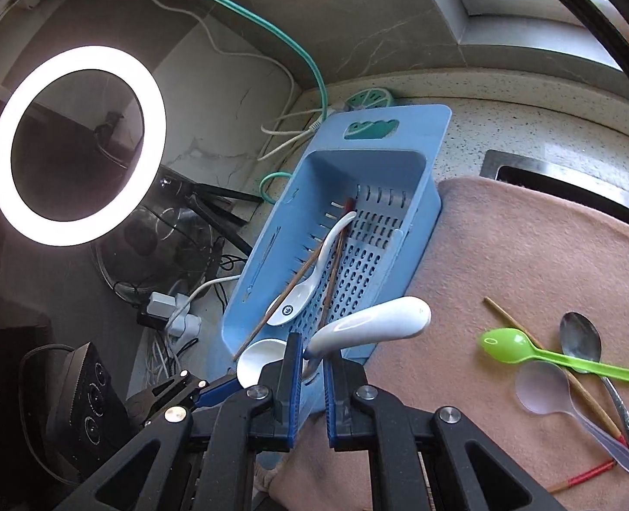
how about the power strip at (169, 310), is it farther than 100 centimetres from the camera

No.

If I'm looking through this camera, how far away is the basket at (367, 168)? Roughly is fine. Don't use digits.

Twenty-nine centimetres.

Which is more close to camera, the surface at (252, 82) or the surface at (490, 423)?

The surface at (490, 423).

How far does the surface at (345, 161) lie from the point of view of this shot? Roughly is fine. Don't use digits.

Thirty centimetres.

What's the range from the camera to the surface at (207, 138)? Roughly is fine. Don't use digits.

Forty-two centimetres.

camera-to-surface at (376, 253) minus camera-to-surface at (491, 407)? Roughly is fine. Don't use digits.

Fifteen centimetres.

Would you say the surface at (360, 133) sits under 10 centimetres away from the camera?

No.

